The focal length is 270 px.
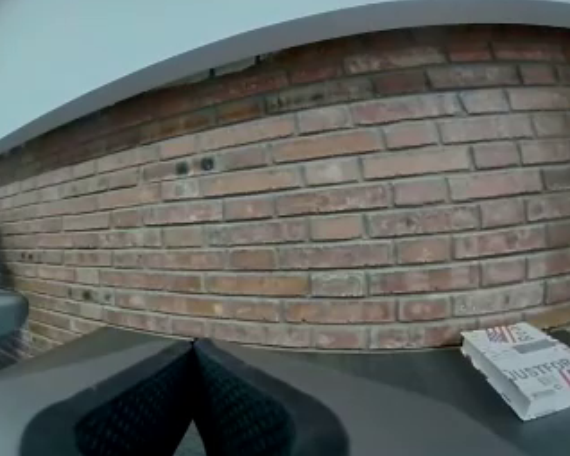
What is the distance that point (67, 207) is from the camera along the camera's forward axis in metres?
0.690

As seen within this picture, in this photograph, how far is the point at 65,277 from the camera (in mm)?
700

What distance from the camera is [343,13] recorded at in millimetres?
441

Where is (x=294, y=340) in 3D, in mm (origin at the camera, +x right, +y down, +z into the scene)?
(29, 246, 598)

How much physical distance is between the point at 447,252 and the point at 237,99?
0.558m

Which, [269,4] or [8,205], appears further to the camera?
[8,205]

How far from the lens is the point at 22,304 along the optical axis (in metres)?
0.127

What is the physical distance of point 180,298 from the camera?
63.7 cm

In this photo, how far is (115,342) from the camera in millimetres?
574

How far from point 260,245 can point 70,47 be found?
0.788m

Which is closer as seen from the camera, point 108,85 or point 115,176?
point 108,85

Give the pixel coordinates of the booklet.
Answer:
[538,370]

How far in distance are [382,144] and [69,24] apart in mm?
953

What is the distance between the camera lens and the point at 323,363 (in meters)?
0.544

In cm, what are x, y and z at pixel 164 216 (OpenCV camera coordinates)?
(-30.1, -2.7, 63.6)

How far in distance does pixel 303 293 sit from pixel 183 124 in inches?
19.44

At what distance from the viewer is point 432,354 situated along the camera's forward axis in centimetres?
53.5

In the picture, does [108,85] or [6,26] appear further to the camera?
[6,26]
